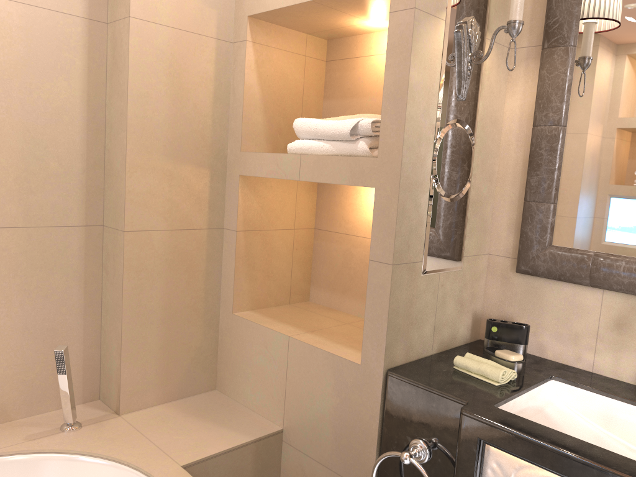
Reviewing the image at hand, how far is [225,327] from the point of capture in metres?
1.98

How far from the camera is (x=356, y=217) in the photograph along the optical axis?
6.59ft

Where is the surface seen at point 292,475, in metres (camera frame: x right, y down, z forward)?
(-0.08, 0.75, 1.74)

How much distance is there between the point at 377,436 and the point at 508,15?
1.28 meters

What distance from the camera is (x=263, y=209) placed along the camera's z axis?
1976 millimetres

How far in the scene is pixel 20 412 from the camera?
1710mm

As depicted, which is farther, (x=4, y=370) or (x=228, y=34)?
(x=228, y=34)

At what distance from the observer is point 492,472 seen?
1.22 m

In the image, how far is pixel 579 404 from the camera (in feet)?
4.77

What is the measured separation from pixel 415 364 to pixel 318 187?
87cm

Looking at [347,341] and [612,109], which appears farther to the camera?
[347,341]

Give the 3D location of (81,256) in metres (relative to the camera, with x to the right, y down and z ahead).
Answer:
(-0.76, 0.06, 1.77)

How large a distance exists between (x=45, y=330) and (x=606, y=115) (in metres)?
1.76

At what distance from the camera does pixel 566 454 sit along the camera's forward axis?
108cm

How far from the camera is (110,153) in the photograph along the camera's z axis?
1.75m

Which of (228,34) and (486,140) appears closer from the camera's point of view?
(486,140)

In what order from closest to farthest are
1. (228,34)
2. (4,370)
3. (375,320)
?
(375,320) → (4,370) → (228,34)

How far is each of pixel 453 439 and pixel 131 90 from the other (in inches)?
52.2

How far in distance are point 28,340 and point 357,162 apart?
1.14 meters

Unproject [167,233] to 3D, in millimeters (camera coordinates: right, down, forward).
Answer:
(-495, -15, 1810)

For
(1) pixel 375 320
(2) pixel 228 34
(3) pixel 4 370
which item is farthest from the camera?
(2) pixel 228 34

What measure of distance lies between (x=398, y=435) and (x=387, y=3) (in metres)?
1.20

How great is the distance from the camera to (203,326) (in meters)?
1.96
